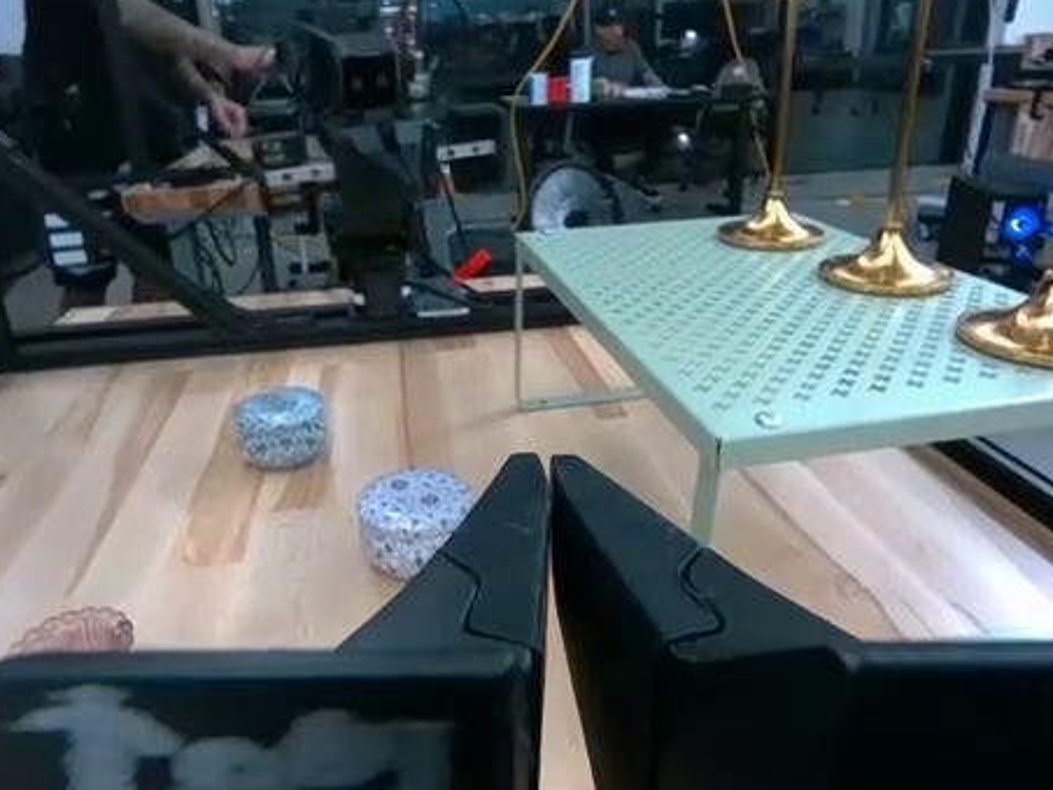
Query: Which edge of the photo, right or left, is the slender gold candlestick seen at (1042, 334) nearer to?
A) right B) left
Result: A
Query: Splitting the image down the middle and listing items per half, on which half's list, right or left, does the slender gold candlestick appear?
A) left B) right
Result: B
